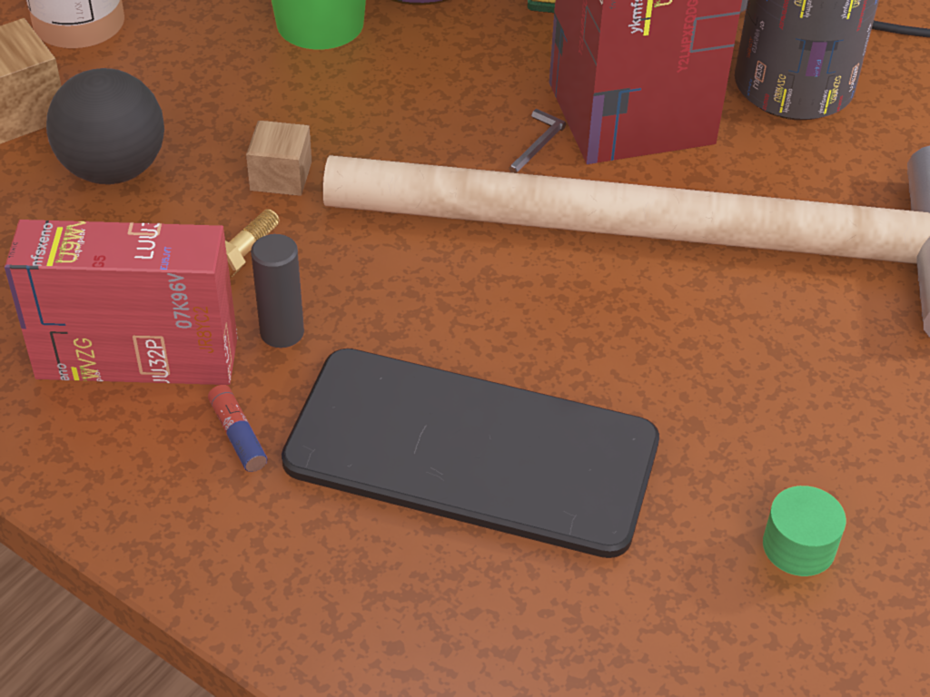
Operator: I need to know which of point 490,498 and the hex key at 541,141 is farther from the camera. Answer in JSON.
Robot: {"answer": "hex key at 541,141"}
Operator: The phone at 474,451 or point 321,62: which one is farther away from the camera? Answer in JSON.
Robot: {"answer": "point 321,62"}
Operator: Can you tell how far the bolt at 248,238 is from the camera (cm)? Answer in JSON.
Robot: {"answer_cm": 75.1}
Operator: how far is it the ball at 104,126 to the phone at 474,451
Report lengths in cm. Answer in JSON.
Robot: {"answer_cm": 24.3}
Operator: what is distance of point 120,124 to the camera
Report lengths in cm. Answer in JSON.
Robot: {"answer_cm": 75.3}
Operator: From this vantage point, how far off is the ball at 104,126 (cm)? Answer in JSON.
Robot: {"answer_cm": 75.1}
